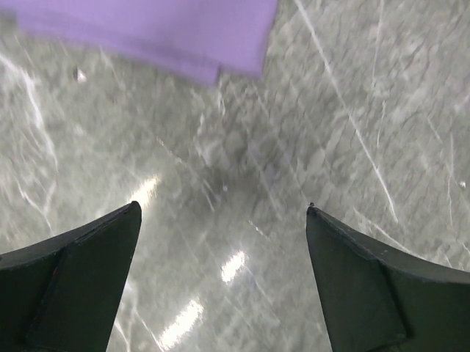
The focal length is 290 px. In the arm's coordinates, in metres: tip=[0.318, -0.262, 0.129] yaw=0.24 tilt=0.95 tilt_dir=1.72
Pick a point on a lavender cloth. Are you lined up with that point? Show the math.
Lavender cloth: pixel (193, 38)
Spot straight below the gripper: (213, 205)
Gap right in the picture ≈ -0.021 m
Gap up in the picture ≈ 0.151 m
Picture right, in the arm's axes = (cos(yaw), sin(yaw)) = (cos(0.24), sin(0.24)) = (0.971, 0.238)
Picture up, in the arm's axes = (-sin(yaw), cos(yaw)) = (-0.238, 0.971)
Move = gap right × picture right + gap up × picture up = -0.021 × (0.971, 0.238) + 0.151 × (-0.238, 0.971) = (-0.056, 0.142) m
Target = tip + move = (0.318, -0.262) + (-0.056, 0.142) = (0.262, -0.120) m
Distance to move = √((-0.056)² + 0.142²) = 0.153 m
Lined up (within 0.02 m)? 0.153 ≥ 0.02, so no
